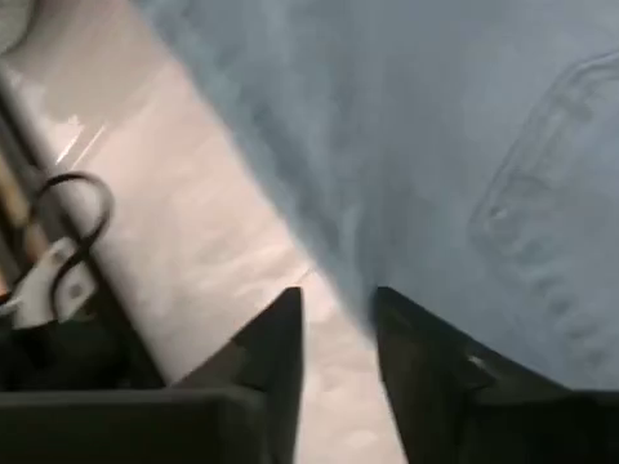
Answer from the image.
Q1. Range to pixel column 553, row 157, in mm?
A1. Approximately 188 mm.

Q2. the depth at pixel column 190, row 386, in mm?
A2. I'd estimate 59 mm.

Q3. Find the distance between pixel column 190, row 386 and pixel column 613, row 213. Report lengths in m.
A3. They're about 0.188 m apart.

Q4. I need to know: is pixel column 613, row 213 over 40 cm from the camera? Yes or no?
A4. no

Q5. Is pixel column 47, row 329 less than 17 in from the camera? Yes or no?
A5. yes

